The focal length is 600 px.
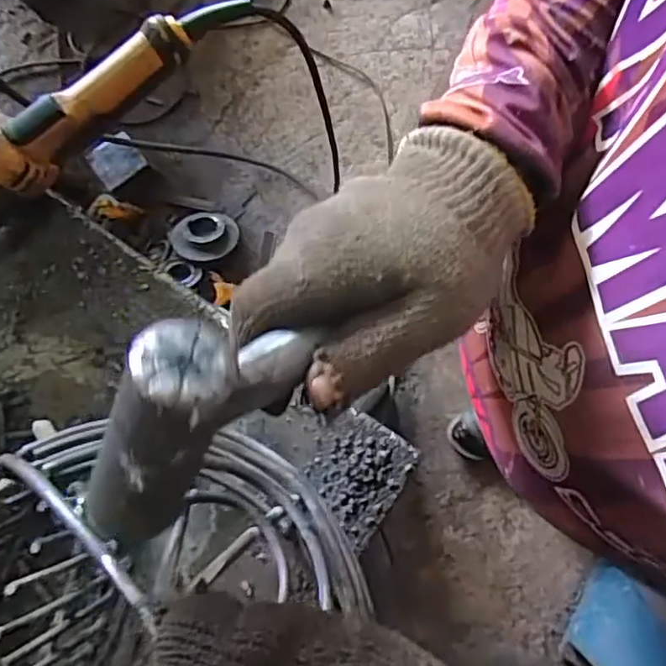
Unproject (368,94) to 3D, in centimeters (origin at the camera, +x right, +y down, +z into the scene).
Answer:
(8.3, -55.4, 131.0)

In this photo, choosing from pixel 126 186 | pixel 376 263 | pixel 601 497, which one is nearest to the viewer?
pixel 376 263

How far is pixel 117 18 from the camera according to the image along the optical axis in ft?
4.407

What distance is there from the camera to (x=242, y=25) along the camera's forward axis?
1338 mm

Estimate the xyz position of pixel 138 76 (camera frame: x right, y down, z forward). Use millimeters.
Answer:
(-130, -176, 398)

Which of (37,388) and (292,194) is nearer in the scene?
(37,388)

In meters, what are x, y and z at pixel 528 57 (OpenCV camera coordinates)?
(0.096, -0.135, 0.268)

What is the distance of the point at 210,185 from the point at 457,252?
1180 millimetres

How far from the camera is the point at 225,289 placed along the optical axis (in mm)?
1198

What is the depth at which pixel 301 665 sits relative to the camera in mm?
201

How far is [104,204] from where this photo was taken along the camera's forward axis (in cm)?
124.5

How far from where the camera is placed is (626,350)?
248mm

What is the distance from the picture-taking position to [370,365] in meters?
0.230

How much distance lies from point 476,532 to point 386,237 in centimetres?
116.7

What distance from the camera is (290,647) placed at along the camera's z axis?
20.3cm

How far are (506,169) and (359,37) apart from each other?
3.994 ft

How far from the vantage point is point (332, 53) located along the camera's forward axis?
1.300 meters

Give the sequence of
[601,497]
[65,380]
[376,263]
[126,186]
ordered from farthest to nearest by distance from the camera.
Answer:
[126,186]
[65,380]
[601,497]
[376,263]

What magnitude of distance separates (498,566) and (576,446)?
109.8cm

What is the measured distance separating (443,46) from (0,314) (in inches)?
45.04

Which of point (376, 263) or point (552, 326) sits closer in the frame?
point (376, 263)

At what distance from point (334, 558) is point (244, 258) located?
1067mm
